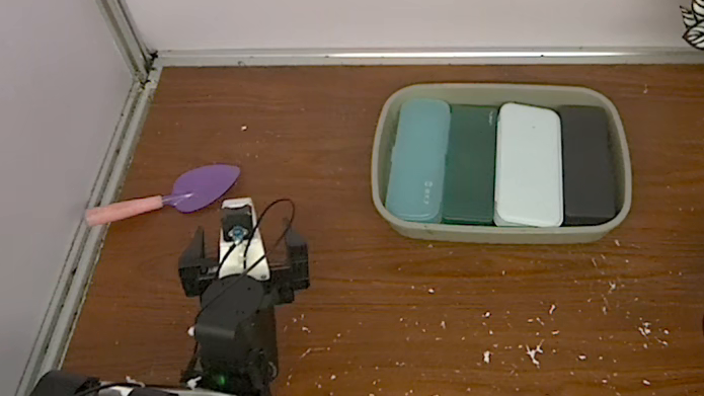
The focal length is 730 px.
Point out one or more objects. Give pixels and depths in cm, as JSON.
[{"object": "purple and pink toy shovel", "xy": [201, 185], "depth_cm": 107.8}]
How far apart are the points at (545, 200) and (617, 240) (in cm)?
11.7
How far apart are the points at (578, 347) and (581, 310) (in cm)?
5.1
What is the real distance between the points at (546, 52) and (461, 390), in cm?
61.6
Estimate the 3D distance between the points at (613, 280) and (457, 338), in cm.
22.3
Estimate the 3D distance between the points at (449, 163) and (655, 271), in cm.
31.4
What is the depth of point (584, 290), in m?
0.962
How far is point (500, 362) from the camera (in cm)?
90.2
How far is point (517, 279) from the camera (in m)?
0.976
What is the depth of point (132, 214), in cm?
104.4
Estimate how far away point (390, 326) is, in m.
0.944
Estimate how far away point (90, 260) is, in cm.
102.4
